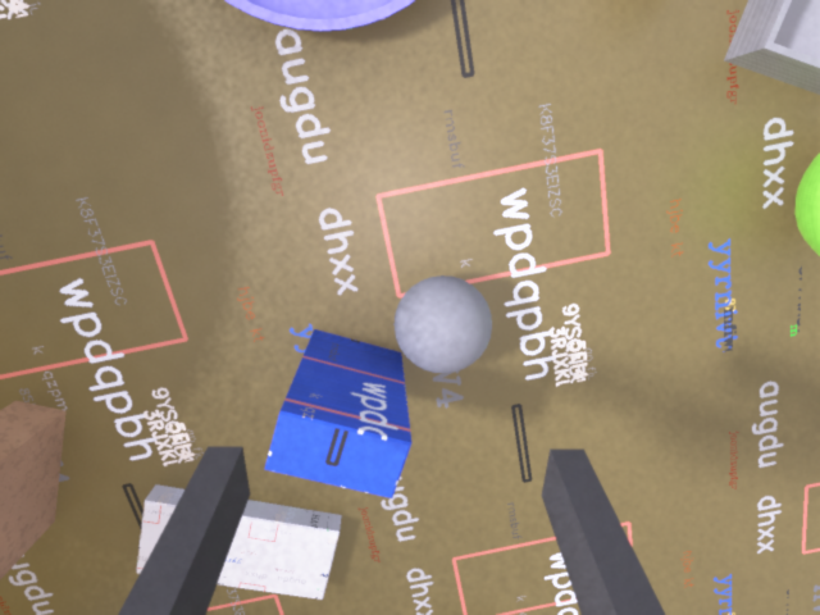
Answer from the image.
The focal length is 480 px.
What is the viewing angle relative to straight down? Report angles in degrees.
16 degrees.

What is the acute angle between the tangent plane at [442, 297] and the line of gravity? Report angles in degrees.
41 degrees.

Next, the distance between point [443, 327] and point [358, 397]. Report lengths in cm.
4.3 centimeters.

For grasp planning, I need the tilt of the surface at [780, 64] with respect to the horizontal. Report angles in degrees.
90 degrees.

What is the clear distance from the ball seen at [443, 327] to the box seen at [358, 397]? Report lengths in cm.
0.6 centimeters.

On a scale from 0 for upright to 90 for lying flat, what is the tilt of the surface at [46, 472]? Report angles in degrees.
0 degrees.

